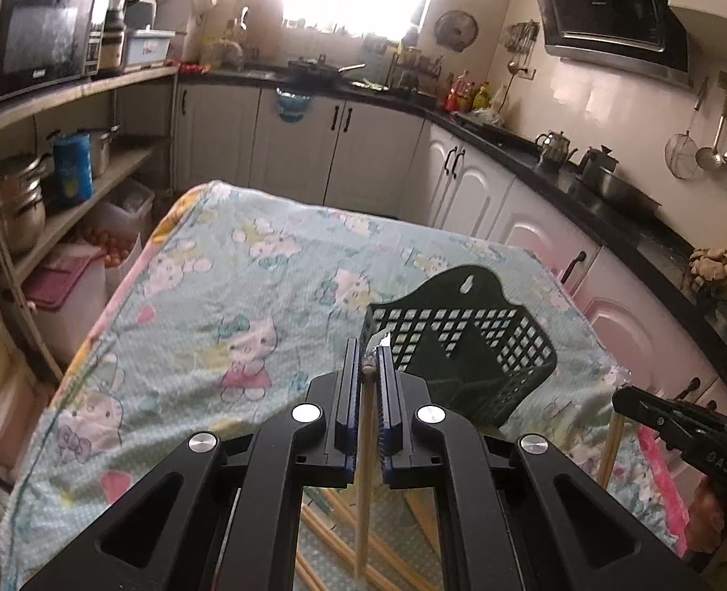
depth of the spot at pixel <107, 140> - 78.4 centimetres
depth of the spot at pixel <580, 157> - 113.6 centimetres
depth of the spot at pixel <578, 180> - 96.8 centimetres
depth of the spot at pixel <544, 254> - 75.7 centimetres
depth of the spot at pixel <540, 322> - 51.8 centimetres
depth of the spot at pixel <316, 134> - 145.3 centimetres
